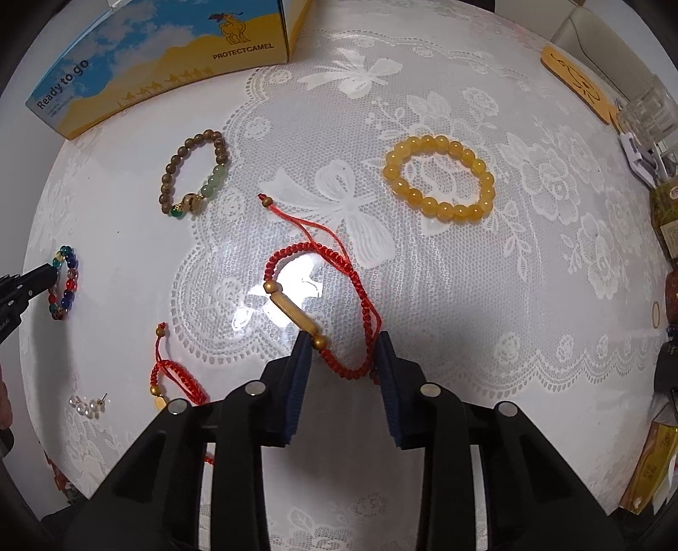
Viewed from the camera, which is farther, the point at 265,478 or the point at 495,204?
the point at 495,204

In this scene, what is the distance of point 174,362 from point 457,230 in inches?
7.26

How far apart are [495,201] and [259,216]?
0.146m

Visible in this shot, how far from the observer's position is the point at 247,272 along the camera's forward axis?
0.135 m

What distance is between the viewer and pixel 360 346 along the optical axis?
0.424ft

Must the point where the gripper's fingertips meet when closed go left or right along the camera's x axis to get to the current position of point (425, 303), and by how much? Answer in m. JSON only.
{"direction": "right", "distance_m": 0.041}

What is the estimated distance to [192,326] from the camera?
130 mm

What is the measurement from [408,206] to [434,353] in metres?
0.082

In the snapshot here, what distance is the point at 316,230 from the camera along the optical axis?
0.139 meters

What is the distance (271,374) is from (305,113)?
0.161 m

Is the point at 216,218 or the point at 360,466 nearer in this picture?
the point at 360,466

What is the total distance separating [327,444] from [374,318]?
75 mm

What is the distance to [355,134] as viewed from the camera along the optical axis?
0.149 metres

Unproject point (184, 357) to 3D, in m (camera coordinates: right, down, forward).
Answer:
(-0.095, 0.048, 0.126)

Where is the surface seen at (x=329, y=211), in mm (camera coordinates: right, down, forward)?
(-9, -36, 140)

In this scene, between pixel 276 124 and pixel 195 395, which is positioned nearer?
pixel 195 395

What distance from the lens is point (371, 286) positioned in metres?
0.134

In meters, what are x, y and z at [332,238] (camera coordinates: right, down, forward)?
(-0.007, -0.020, 0.138)

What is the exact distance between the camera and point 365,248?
137 millimetres

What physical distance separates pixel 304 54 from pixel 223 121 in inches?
3.81

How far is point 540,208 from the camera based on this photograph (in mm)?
144

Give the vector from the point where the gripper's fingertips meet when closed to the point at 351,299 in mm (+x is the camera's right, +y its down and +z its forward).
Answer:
(2, -24, 4)

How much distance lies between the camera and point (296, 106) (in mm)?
154

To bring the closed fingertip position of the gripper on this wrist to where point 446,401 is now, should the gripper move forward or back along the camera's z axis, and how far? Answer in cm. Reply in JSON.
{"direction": "back", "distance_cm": 6.0}

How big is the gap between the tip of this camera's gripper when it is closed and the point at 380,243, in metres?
0.057
